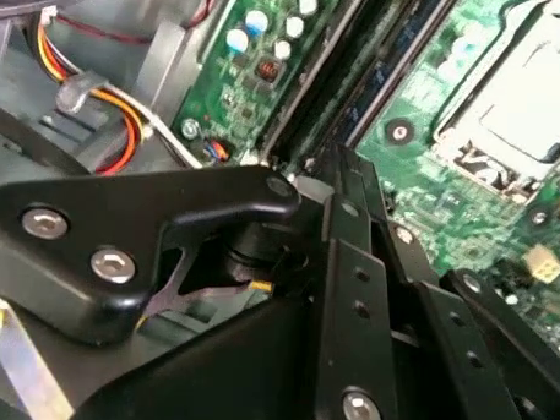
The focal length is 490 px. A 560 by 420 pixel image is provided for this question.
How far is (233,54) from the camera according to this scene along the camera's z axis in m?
0.18

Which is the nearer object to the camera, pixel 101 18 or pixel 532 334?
pixel 532 334

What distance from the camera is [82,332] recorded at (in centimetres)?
7.3

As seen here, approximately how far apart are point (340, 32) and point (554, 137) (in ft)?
0.31

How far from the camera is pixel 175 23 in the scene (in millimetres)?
194

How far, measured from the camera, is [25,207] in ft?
0.25

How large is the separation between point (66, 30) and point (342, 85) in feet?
0.37

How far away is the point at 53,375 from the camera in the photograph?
0.07 meters

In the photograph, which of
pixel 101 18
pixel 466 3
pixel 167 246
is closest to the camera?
pixel 167 246

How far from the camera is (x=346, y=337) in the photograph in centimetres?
7.6

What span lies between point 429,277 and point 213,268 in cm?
5.1

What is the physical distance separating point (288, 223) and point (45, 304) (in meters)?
0.06

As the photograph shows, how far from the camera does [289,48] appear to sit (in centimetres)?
17.2

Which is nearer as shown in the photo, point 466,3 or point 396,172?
point 466,3

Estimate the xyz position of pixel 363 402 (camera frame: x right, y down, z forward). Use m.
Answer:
(0.011, 0.026, 0.066)

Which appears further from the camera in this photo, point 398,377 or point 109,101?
point 109,101

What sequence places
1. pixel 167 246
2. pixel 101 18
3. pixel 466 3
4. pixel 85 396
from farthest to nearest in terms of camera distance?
pixel 101 18 > pixel 466 3 > pixel 167 246 > pixel 85 396

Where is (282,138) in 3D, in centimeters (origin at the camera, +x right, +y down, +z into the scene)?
(0.1, -2.8, 18.9)

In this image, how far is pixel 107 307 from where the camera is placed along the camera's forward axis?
70 mm

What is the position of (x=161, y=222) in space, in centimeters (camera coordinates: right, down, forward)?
(-2.1, 0.2, 8.9)

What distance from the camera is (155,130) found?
19.3 cm

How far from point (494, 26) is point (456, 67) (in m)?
0.02

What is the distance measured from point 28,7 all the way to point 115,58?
0.08m
